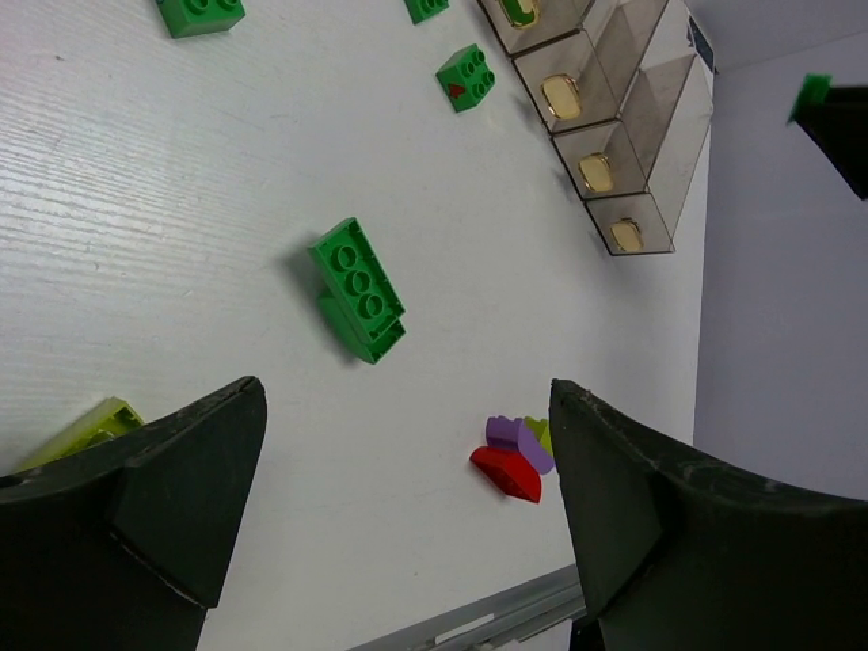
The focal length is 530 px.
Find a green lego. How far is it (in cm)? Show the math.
Pixel: (465, 77)
Edge pixels: (454, 54), (479, 103)
Size in pixels = √((479 − 454)² + (103 − 54)²) = 55 px
Physical size ≈ 3.7 cm
Depth = focal length × physical size / size in pixels = 530 × 3.7 / 55 = 35.7 cm
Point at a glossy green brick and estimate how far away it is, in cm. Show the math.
Pixel: (347, 263)
Edge pixels: (330, 230), (385, 333)
Size in pixels = √((385 − 330)² + (333 − 230)²) = 117 px
Physical size ≈ 6.6 cm
Depth = focal length × physical size / size in pixels = 530 × 6.6 / 117 = 29.9 cm
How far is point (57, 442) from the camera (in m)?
0.21
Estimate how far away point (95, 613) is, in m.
0.07
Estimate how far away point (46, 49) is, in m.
0.21
